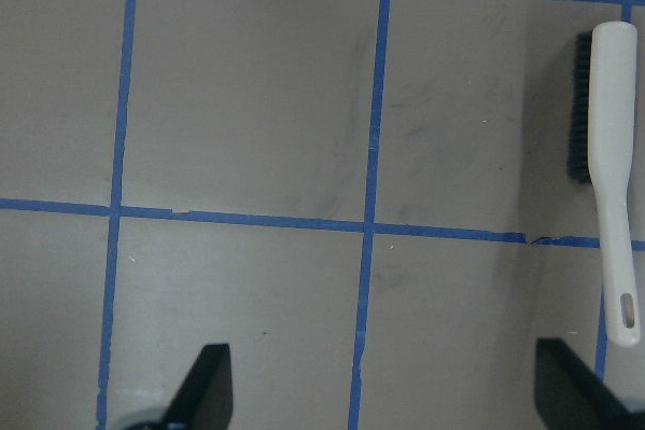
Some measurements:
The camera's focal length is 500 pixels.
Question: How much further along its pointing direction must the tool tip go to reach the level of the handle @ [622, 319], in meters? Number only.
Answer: 0.239

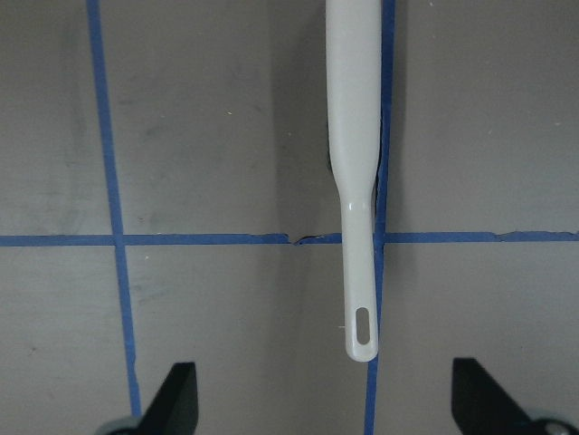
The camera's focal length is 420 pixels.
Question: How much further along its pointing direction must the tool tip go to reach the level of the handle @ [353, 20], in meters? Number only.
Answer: 0.149

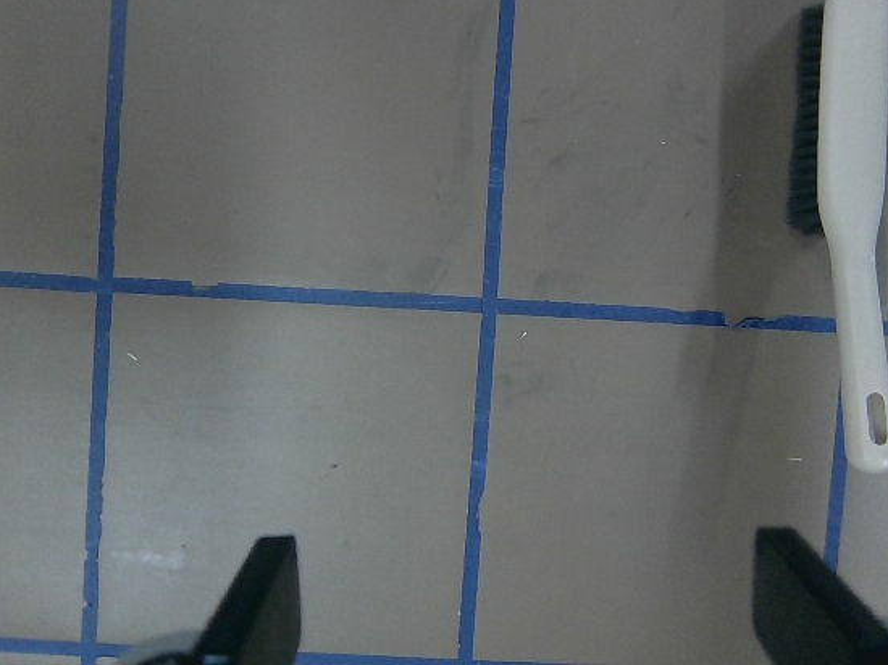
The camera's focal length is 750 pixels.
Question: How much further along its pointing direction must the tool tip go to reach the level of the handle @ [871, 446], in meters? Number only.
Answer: 0.237

